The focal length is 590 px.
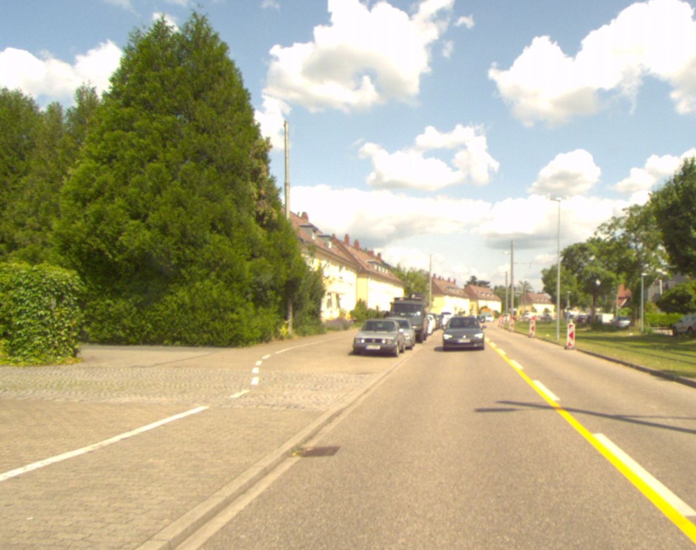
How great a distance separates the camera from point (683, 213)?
33.0 metres

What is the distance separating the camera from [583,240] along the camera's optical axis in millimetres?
63207

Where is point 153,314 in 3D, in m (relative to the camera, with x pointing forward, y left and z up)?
(24.13, 7.13, -1.62)

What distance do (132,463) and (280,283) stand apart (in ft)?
63.6

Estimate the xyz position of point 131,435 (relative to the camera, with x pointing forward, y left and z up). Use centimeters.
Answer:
(843, 281, -219)

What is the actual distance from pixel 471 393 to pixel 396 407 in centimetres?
195

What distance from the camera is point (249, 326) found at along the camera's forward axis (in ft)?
79.7

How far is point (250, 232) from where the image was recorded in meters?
25.0

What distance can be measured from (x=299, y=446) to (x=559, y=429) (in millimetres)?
3538

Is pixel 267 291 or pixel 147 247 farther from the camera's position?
pixel 267 291

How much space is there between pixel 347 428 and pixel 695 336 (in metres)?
32.2

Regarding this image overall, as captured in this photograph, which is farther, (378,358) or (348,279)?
(348,279)

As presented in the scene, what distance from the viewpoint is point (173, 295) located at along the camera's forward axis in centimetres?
2418

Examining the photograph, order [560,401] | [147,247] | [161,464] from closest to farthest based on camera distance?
1. [161,464]
2. [560,401]
3. [147,247]

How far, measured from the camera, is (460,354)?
22.9 m

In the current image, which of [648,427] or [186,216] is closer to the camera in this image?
[648,427]

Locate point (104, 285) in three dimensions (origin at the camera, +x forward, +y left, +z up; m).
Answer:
(24.53, 8.90, -0.53)

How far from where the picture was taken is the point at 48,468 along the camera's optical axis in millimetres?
6769

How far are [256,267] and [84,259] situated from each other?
6.12 meters

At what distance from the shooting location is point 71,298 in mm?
18702

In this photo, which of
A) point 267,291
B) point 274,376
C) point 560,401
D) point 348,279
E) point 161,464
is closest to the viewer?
point 161,464

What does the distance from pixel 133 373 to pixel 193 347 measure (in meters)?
7.75

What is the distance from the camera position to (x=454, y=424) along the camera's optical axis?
28.4 feet
